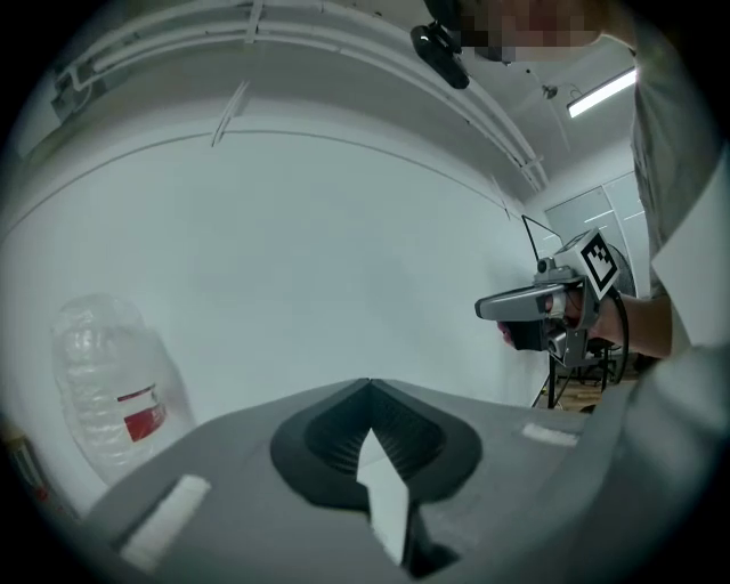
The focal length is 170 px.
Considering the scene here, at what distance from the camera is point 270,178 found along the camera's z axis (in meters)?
0.519

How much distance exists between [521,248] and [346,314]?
200.7cm

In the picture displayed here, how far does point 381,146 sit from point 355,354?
1.073 m

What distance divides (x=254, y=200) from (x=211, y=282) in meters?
0.306

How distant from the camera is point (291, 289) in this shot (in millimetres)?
495

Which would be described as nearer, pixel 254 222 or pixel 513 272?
pixel 254 222

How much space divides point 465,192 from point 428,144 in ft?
1.567

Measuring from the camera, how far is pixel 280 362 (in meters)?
0.444

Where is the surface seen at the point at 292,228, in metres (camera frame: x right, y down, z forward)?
(-0.246, -0.213, 0.527)

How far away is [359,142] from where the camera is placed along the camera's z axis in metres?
0.742

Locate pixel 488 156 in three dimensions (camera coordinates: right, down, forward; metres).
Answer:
(1.586, -1.770, 1.603)

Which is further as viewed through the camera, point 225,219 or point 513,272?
point 513,272

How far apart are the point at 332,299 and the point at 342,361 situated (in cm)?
19.9

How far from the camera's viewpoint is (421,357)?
0.643 metres

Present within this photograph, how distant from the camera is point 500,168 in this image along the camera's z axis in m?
1.696

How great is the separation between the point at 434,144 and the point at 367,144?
0.745 meters

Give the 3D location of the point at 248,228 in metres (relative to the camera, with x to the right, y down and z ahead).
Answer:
(-0.375, -0.203, 0.464)

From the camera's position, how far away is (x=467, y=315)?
0.805 metres

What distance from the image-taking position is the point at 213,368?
1.183 ft

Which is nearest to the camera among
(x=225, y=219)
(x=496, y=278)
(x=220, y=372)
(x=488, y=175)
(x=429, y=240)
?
(x=220, y=372)

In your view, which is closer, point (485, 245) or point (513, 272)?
point (485, 245)

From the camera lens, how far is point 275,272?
483mm

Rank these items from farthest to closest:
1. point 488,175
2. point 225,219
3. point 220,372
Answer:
point 488,175, point 225,219, point 220,372
